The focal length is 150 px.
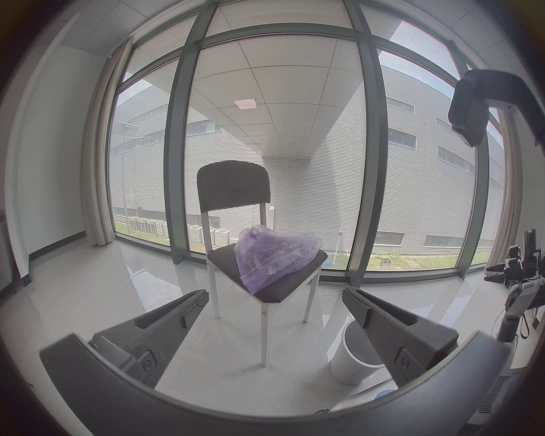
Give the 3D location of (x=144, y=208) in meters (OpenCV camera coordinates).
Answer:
(-1.406, -0.107, 1.277)

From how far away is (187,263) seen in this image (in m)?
1.129

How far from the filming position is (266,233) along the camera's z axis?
21.59 inches

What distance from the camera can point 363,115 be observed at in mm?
791

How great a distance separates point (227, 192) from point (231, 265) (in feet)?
0.984

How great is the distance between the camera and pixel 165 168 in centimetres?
94.3

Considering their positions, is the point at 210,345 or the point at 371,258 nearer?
the point at 210,345

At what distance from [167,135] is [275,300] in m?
1.275

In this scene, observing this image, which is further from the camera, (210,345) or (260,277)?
(210,345)

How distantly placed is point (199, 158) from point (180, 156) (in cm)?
17.5

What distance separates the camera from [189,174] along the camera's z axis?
1.100m

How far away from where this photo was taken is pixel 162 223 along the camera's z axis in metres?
1.268

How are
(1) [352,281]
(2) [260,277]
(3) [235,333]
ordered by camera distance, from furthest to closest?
1. (1) [352,281]
2. (3) [235,333]
3. (2) [260,277]

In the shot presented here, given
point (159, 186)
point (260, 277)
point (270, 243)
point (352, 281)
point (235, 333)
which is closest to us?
point (260, 277)

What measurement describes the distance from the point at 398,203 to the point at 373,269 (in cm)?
56.6

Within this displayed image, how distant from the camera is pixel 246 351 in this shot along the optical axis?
50.7cm

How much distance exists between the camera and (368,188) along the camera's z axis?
84.3cm

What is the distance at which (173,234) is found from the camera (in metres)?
1.078

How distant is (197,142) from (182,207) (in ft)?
1.835

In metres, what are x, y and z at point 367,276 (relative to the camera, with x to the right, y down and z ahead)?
(0.732, 0.453, 0.977)

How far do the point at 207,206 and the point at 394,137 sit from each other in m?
1.251

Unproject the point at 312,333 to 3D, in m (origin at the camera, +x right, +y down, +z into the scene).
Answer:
(0.198, 0.576, 0.604)

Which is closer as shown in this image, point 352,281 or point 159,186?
point 352,281
